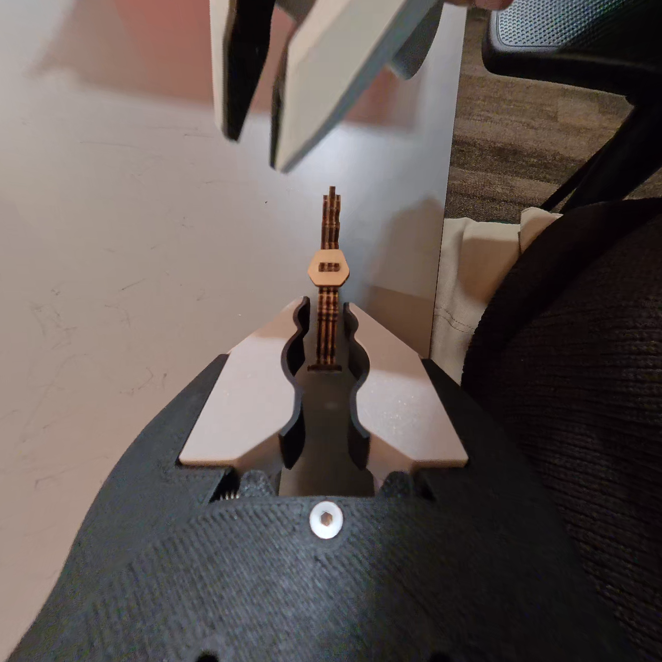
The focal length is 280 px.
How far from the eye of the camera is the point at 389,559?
45mm

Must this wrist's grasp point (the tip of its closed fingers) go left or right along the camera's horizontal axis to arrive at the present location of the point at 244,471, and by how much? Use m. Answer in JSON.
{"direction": "left", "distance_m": 0.020}

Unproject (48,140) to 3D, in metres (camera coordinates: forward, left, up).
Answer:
(0.192, 0.195, 0.131)

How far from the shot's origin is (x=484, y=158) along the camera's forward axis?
1.072 m

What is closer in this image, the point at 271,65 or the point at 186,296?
the point at 186,296

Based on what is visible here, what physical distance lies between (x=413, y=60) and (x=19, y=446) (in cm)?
24.6

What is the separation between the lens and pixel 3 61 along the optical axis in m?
0.211

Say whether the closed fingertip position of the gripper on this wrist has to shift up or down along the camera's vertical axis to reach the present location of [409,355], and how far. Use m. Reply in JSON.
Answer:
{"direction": "down", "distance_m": 0.023}

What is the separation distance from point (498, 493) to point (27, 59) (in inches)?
15.37

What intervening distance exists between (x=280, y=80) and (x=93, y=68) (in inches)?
10.07

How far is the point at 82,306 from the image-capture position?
0.161 m

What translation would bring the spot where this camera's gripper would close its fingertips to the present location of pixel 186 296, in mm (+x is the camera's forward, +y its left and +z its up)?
(11, 85, 6)

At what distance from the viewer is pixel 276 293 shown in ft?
0.538

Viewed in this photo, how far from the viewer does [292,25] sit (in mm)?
221

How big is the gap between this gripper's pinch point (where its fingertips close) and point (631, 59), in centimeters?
23.2

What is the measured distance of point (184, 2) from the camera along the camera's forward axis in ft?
0.751

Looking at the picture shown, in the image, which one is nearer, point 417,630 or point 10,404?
point 417,630

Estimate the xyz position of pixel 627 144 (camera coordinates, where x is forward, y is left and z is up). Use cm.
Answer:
(22.5, -24.0, 15.1)

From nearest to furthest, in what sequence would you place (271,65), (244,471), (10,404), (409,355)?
1. (244,471)
2. (409,355)
3. (10,404)
4. (271,65)

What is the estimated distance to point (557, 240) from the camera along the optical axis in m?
0.213

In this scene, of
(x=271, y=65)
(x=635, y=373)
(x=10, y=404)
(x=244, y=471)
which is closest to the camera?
(x=244, y=471)

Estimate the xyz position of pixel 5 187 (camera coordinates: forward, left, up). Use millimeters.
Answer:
(182, 213, 94)

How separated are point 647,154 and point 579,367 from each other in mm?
222

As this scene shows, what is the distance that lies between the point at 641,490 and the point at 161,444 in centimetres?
17.8

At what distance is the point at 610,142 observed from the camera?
23.5cm

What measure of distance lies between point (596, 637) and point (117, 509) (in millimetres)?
83

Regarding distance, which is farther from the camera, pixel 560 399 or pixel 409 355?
pixel 560 399
